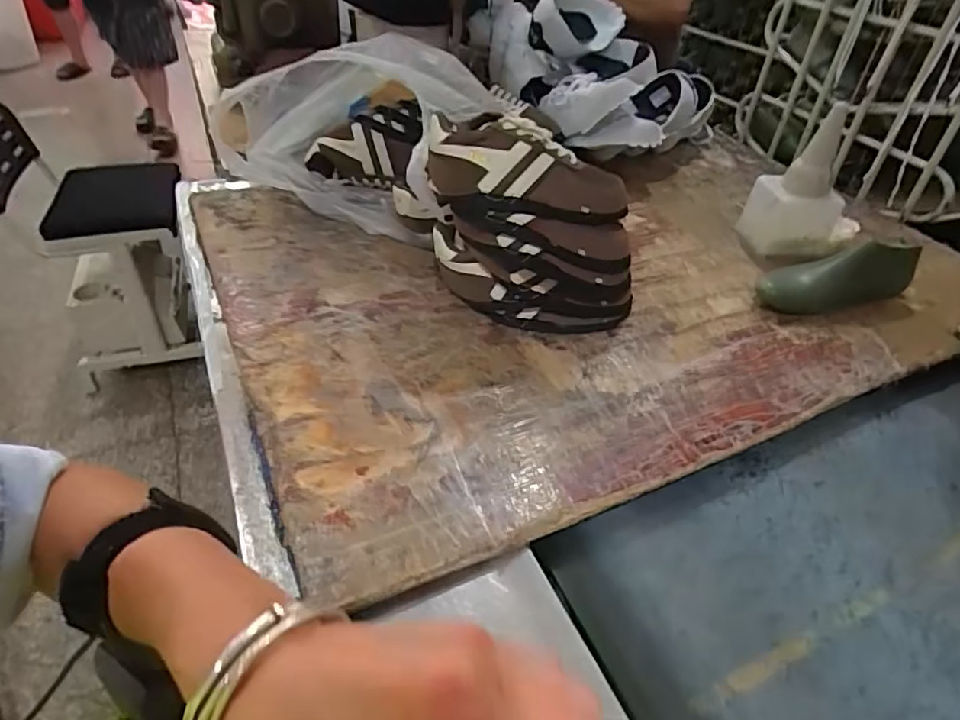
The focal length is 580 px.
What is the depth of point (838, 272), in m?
0.85
